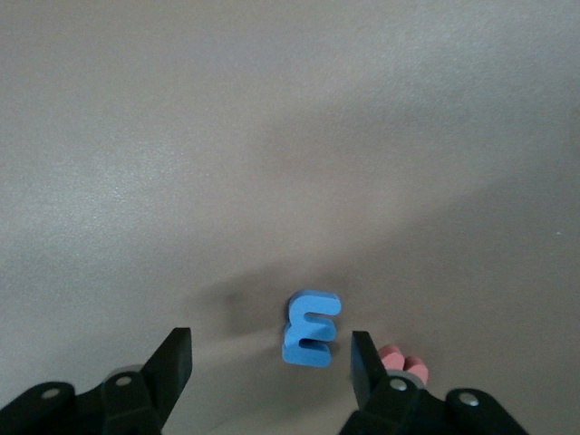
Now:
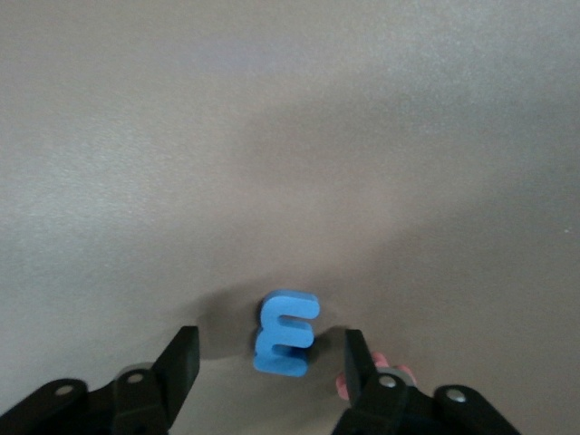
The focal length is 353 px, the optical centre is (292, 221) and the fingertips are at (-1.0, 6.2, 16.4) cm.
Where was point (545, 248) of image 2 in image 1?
[540, 249]
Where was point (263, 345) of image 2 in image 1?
[291, 340]
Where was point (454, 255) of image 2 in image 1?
[459, 256]
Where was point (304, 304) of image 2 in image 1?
[327, 303]
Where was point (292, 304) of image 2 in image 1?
[316, 303]
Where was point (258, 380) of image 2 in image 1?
[287, 371]
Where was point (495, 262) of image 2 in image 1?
[495, 262]
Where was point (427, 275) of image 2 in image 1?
[435, 275]
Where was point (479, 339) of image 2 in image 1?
[484, 332]
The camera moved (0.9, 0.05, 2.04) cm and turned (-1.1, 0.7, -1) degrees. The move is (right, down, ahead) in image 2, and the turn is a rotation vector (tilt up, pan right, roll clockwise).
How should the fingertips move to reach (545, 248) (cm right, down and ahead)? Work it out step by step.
Match in image 1: (540, 249)
Lens distortion: small
Without the rotation = (540, 249) rotated by (1.1, -0.7, 1) degrees = (533, 246)
Disparity in x = 533 − 545 = -12 px
Pixels from centre = 533 − 292 = 241 px
Depth = (focal length × move right − pixels from centre × move ahead) / disparity = (353 × 0.9 − 241 × 2.04) / (-12) = (317.7 − 491.64) / (-12) = -173.94 / (-12) = 14.5 cm
Right of the camera = (x − centre x) × depth / focal length = (545 − 292) × 14.5 / 353 = 10.4 cm
Down from the camera = (y − centre y) × depth / focal length = (248 − 221) × 14.5 / 353 = 1.1 cm
Offset = (right, down, depth) − fingertips = (10.4, 1.1, 14.5) − (-1.0, 6.2, 16.4) = (11.4, -5.1, -1.9) cm
Would closing now pinch that exact spot? no
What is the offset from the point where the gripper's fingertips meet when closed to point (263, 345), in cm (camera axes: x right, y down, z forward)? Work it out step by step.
Match in image 1: (291, 340)
Lens distortion: small
Without the rotation = (291, 340) rotated by (1.1, -0.7, 1) degrees = (285, 332)
Disparity in x = 285 − 263 = 22 px
Pixels from centre = 285 − 292 = -7 px
Depth = (focal length × move right − pixels from centre × move ahead) / disparity = (353 × 0.9 − (-7) × 2.04) / 22 = (317.7 − (-14.28)) / 22 = 331.98 / 22 = 15.1 cm
Right of the camera = (x − centre x) × depth / focal length = (263 − 292) × 15.1 / 353 = -1.2 cm
Down from the camera = (y − centre y) × depth / focal length = (345 − 221) × 15.1 / 353 = 5.3 cm
Offset = (right, down, depth) − fingertips = (-1.2, 5.3, 15.1) − (-1.0, 6.2, 16.4) = (-0.2, -0.9, -1.3) cm
Would closing now pinch that exact spot? yes
